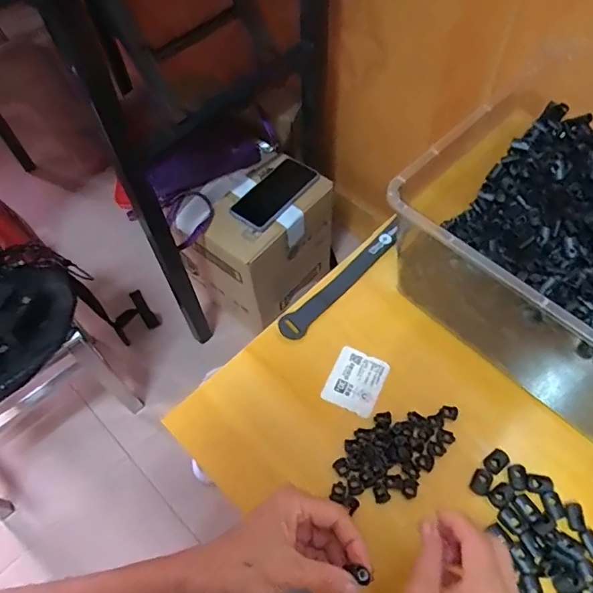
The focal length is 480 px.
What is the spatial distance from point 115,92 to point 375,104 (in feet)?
1.395

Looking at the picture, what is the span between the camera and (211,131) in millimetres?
777

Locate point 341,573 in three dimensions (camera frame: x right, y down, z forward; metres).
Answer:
(0.031, 0.192, 0.334)

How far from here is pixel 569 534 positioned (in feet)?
1.258

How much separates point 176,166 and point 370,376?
1.707ft

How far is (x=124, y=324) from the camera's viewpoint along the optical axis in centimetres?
103.9

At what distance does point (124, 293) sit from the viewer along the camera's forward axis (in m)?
1.125

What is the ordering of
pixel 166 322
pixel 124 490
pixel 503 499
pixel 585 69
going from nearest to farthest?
pixel 503 499
pixel 585 69
pixel 124 490
pixel 166 322

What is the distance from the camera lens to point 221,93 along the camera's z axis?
73.9cm

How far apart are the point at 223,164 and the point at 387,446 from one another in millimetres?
624

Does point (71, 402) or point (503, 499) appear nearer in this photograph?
point (503, 499)

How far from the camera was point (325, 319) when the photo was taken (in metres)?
0.496

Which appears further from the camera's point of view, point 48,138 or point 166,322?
point 48,138

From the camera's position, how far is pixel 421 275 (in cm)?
45.4

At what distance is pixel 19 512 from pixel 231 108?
2.724 feet

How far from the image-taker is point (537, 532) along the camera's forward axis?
0.384 meters

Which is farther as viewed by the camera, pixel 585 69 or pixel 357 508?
pixel 585 69

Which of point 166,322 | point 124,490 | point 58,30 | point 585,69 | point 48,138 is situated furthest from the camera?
point 48,138

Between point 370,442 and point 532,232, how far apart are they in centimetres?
28.0

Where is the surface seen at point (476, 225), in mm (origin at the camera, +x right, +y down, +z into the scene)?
(195, -77, 523)

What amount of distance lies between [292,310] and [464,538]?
0.256 meters

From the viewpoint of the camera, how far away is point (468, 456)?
41.8 cm

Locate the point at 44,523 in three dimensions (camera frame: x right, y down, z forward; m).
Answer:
(-0.471, 0.423, 0.904)
